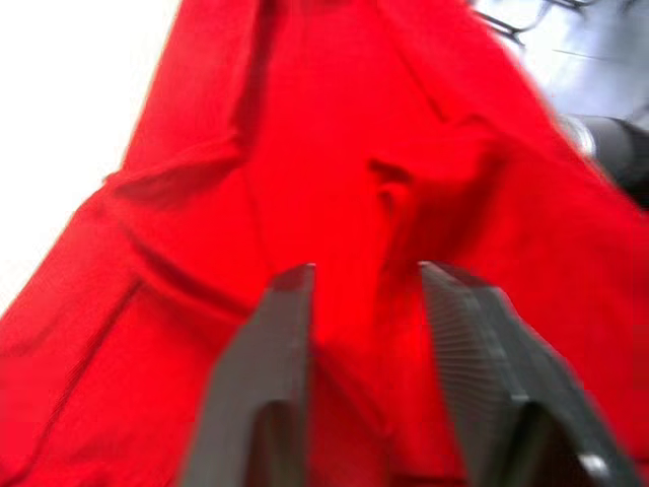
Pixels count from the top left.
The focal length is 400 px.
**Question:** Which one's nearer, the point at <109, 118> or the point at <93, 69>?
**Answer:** point at <109, 118>

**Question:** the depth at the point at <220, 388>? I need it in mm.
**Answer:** 61

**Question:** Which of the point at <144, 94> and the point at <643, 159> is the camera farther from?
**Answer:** point at <643, 159>

